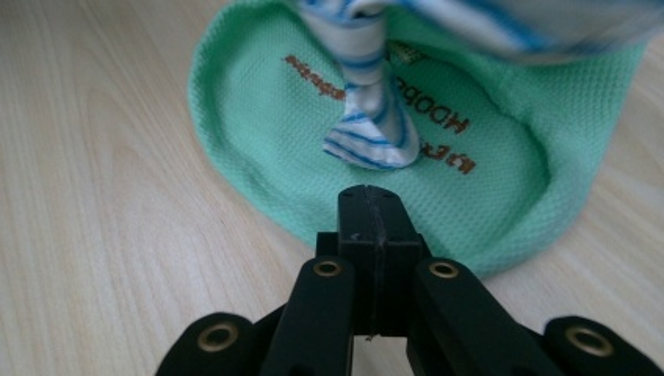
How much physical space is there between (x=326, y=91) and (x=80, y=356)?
0.140m

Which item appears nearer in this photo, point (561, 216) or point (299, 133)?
point (561, 216)

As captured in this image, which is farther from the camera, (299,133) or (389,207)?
(299,133)

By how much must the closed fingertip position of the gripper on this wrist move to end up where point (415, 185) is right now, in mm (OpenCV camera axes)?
(24, -10, 20)

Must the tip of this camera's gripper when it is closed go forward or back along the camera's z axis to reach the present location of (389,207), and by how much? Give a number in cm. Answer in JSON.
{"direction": "back", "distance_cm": 2.4}

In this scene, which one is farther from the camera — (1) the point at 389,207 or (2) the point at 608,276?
(2) the point at 608,276

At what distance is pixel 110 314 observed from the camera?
0.412 ft

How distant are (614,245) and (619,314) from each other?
0.91 inches

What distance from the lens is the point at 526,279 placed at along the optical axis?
0.378 ft

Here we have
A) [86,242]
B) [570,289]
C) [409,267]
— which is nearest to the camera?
[409,267]

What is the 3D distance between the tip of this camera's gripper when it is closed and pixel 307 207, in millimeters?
28

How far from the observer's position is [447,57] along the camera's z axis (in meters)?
0.148

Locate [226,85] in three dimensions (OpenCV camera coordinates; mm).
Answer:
(-50, -50, 162)

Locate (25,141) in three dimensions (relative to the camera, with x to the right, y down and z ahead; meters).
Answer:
(-0.148, -0.023, 0.164)

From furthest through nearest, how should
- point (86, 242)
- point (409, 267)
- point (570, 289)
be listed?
point (86, 242), point (570, 289), point (409, 267)

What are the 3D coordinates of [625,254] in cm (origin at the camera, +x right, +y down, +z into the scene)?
(10.1, 2.2, 11.5)

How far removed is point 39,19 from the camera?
0.658 feet

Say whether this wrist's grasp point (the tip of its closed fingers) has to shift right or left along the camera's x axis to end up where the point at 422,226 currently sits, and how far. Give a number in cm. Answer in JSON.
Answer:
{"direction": "right", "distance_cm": 2.5}

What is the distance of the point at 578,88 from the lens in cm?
13.5

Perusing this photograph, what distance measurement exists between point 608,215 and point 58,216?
21.8cm

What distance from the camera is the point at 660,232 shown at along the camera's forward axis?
11.7 centimetres

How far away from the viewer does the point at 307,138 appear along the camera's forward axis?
0.480 ft

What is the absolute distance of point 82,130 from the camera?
0.163 meters

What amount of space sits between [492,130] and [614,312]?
0.075 m

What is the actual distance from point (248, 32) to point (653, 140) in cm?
18.0

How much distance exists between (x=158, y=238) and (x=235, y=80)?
0.081 metres

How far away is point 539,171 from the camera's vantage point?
12.9cm
